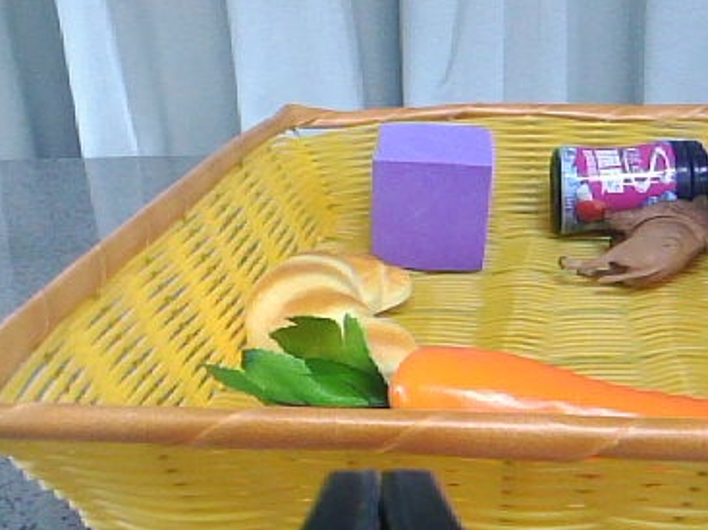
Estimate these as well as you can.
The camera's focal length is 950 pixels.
depth at the yellow basket at <577, 521> ... 9.0in.
the croissant at <326, 295> z distance from camera ... 14.4in.
sensor-to-small dark can at <631, 178> distance ... 19.5in.
the purple block at <433, 197> depth beyond point <683, 369> ... 3.8in.
